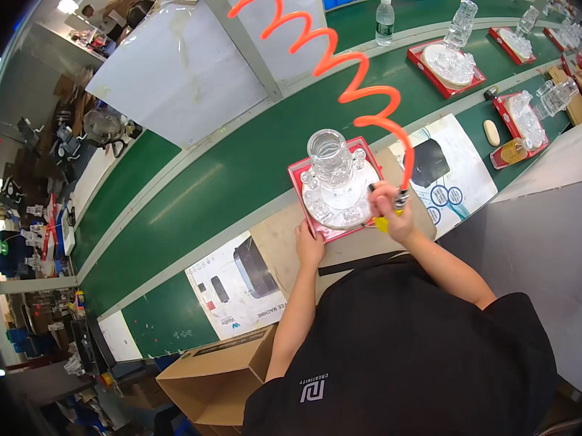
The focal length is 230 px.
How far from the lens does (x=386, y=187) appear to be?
36.2cm

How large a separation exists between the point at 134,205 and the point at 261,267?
2.308ft

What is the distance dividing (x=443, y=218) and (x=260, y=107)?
2.297 feet

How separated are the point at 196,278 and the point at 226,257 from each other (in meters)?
0.16

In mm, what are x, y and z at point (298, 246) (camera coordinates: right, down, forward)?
(19, 74, 585)

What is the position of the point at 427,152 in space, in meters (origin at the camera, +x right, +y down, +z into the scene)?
(0.408, -0.198, 0.561)

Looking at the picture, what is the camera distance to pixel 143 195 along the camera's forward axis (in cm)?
85.2

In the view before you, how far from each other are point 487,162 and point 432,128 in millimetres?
226

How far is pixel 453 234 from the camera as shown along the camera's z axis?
0.90m

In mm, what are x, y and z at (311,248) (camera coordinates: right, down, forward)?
(52, 76, 559)

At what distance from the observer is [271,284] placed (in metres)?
0.67

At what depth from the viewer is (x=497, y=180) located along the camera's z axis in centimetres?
48.2

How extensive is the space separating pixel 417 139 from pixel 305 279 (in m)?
0.52

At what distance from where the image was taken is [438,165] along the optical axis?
1.807 feet

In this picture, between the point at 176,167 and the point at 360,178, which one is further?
the point at 176,167

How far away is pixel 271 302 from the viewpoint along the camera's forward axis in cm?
66.7

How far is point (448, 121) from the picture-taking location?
54.2 cm

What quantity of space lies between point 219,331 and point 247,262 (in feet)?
0.98

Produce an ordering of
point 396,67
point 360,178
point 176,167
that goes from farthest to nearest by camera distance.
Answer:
point 176,167 → point 396,67 → point 360,178

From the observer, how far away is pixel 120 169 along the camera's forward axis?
2.806 ft

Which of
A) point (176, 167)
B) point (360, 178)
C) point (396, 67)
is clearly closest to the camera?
point (360, 178)

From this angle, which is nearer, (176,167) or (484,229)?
(484,229)
